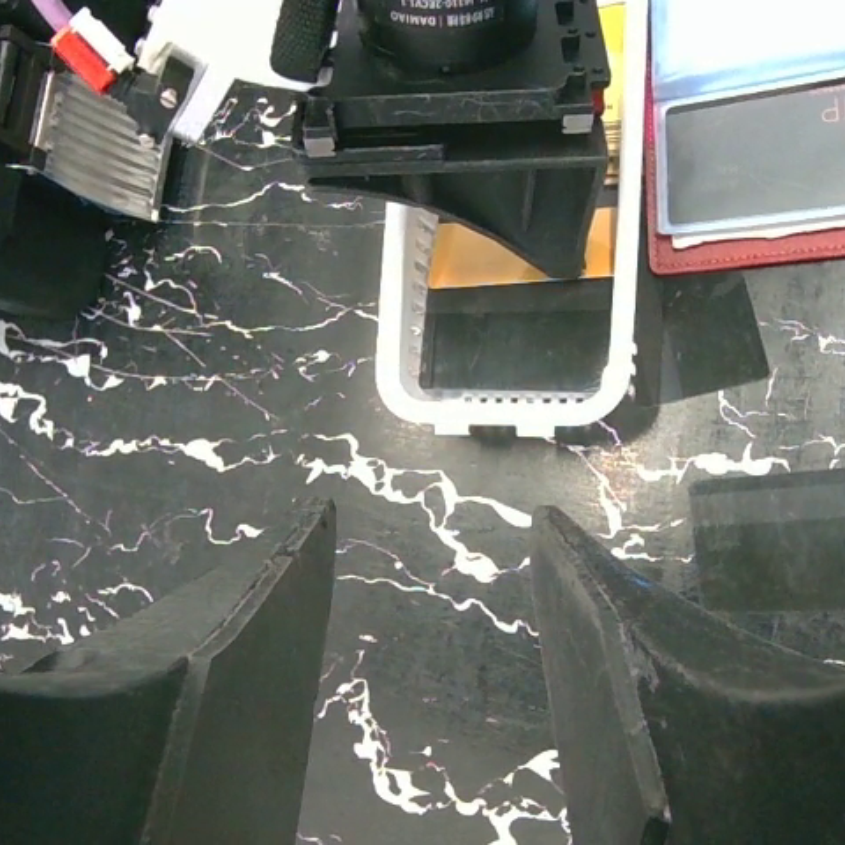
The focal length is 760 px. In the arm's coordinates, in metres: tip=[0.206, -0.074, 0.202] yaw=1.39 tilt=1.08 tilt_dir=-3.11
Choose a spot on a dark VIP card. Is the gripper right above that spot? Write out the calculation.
Dark VIP card: at (787, 154)
Where the gripper would land: (596, 539)
Offset right in the picture ≈ 0.084 m
Offset up in the picture ≈ 0.153 m
Picture right, in the arm's axes = (cos(yaw), sin(yaw)) = (cos(1.39), sin(1.39)) = (0.180, 0.984)
Picture up, in the arm's axes = (-sin(yaw), cos(yaw)) = (-0.984, 0.180)
Move = offset right × picture right + offset up × picture up = 0.084 × (0.180, 0.984) + 0.153 × (-0.984, 0.180) = (-0.135, 0.110) m
Target = tip + move = (0.206, -0.074) + (-0.135, 0.110) = (0.071, 0.036) m
Length of the move = √((-0.135)² + 0.110²) = 0.174 m
Lined up (within 0.02 m)? 0.174 ≥ 0.02, so no
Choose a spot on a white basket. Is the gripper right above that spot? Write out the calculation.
White basket: at (534, 412)
Where the gripper would land: (596, 539)
Offset right in the picture ≈ -0.016 m
Offset up in the picture ≈ 0.049 m
Picture right, in the arm's axes = (cos(yaw), sin(yaw)) = (cos(1.39), sin(1.39)) = (0.180, 0.984)
Picture up, in the arm's axes = (-sin(yaw), cos(yaw)) = (-0.984, 0.180)
Move = offset right × picture right + offset up × picture up = -0.016 × (0.180, 0.984) + 0.049 × (-0.984, 0.180) = (-0.051, -0.007) m
Target = tip + move = (0.206, -0.074) + (-0.051, -0.007) = (0.155, -0.081) m
Length of the move = √((-0.051)² + (-0.007)²) = 0.051 m
Lined up (within 0.02 m)? 0.051 ≥ 0.02, so no
